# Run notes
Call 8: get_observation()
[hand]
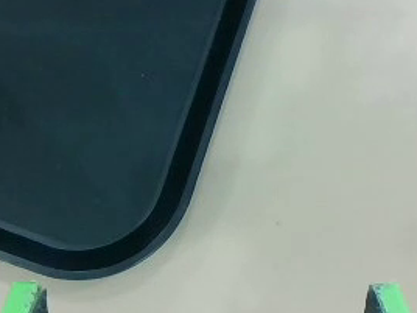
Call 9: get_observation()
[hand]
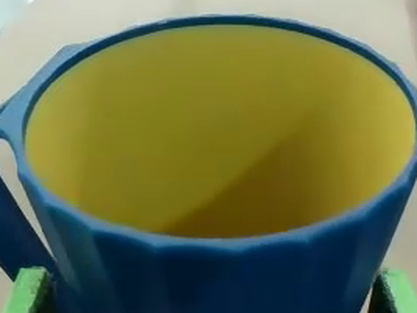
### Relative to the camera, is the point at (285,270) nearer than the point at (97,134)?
yep

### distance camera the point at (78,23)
It's about 41.2cm away.

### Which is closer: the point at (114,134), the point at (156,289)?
The point at (156,289) is closest.

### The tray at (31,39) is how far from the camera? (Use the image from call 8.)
I'd say 28.9cm.

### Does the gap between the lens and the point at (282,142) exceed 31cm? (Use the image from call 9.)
nope

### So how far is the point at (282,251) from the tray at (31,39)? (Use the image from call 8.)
It comes to 18.0cm.

